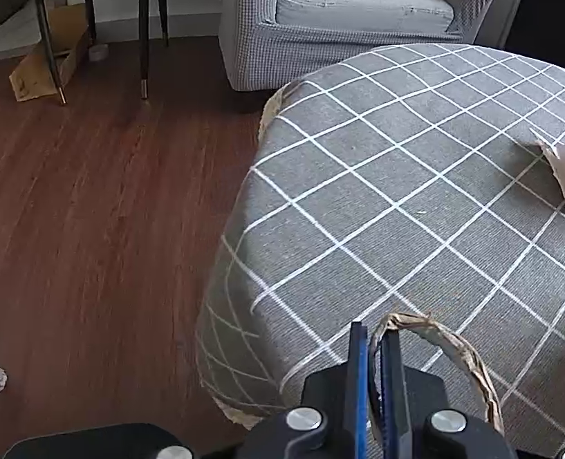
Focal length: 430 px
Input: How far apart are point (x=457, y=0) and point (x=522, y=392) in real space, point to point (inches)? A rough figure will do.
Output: Roughly 44 inches.
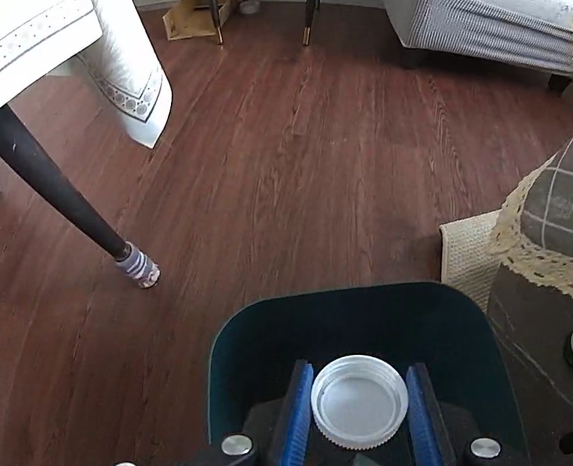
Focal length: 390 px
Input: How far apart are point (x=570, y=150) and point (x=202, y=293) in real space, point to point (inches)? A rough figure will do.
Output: Roughly 22 inches.
